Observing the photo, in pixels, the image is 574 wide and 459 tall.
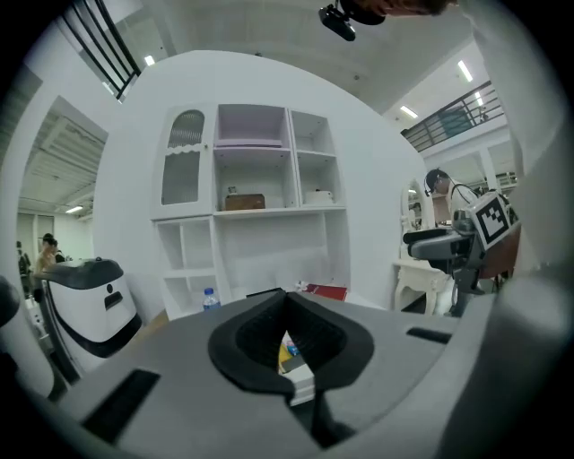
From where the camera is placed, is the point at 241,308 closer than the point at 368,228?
Yes

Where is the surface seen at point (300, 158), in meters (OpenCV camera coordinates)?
(0.084, -0.403, 0.739)

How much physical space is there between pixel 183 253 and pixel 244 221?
0.456 metres

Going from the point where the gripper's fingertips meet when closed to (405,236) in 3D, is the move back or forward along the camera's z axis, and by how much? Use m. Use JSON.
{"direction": "forward", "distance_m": 0.134}

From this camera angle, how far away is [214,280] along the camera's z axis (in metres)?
0.781

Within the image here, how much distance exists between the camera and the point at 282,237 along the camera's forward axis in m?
0.913

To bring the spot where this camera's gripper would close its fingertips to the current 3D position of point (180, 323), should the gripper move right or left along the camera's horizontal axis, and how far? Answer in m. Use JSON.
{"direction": "left", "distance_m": 0.065}

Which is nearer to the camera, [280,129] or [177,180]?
[177,180]

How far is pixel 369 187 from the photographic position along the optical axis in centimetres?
107.4

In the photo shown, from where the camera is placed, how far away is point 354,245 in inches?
39.40

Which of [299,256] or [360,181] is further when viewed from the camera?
[360,181]

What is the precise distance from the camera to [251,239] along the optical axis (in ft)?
2.830

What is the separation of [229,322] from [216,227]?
2.023ft

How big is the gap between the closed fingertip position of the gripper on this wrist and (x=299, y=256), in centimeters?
84.4

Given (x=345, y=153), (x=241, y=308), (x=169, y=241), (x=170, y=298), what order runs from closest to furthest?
(x=241, y=308) → (x=170, y=298) → (x=169, y=241) → (x=345, y=153)

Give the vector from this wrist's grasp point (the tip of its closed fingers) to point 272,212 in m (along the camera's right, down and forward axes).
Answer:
(-0.075, -0.123, 0.553)

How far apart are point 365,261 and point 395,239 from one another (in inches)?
19.17

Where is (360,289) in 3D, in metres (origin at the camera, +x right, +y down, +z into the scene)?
(0.633, 0.533, 1.005)

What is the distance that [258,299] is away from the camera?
0.092m

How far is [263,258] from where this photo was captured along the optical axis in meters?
0.877

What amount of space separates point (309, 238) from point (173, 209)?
828mm

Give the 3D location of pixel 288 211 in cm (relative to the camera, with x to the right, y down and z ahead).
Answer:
(1.3, -7.7, 65.6)

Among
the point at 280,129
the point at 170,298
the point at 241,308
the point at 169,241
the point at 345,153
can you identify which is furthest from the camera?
the point at 345,153

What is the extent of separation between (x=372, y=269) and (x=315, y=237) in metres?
0.636

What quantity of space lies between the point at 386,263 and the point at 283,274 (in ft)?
3.293

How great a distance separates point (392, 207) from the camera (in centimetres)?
114.7

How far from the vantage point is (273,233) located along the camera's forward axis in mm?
897
